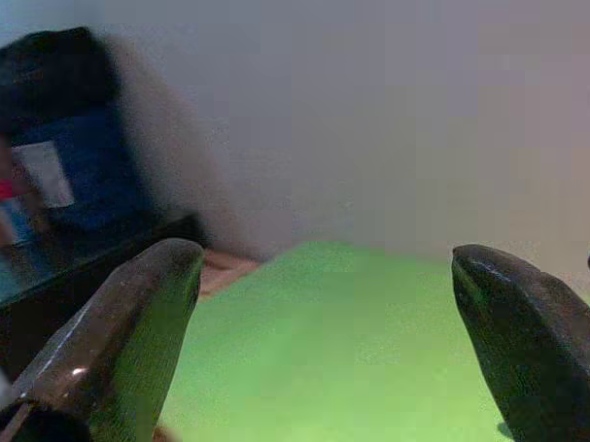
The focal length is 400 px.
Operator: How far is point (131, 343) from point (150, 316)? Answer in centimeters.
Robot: Estimated: 0.7 centimeters.
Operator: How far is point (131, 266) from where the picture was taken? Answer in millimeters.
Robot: 79 millimeters or so.
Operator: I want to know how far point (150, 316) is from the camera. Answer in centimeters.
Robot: That's 7.0 centimeters.
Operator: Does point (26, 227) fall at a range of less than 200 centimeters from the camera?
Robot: yes
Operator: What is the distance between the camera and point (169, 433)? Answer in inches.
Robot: It's roughly 15.5 inches from the lens.
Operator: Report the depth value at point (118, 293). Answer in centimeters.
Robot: Around 7.0 centimeters.
